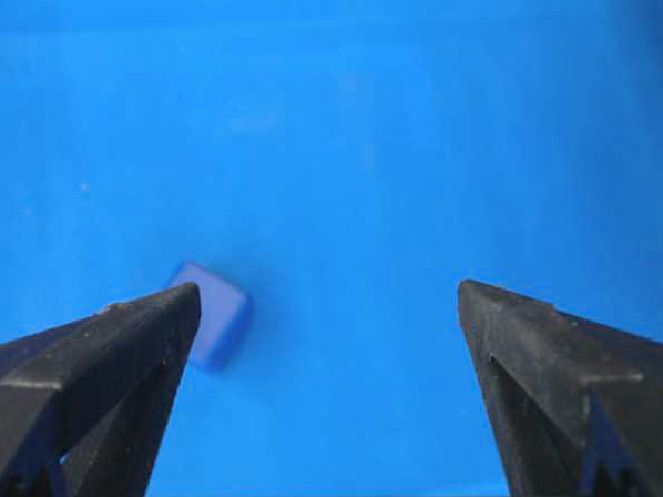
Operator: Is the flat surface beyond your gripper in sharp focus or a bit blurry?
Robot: A bit blurry
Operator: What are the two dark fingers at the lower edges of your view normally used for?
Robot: Gripping and holding objects
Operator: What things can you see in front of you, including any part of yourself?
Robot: I can see a small blue block on a bright blue surface and my two dark gripper fingers.
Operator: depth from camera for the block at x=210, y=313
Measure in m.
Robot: 0.352 meters
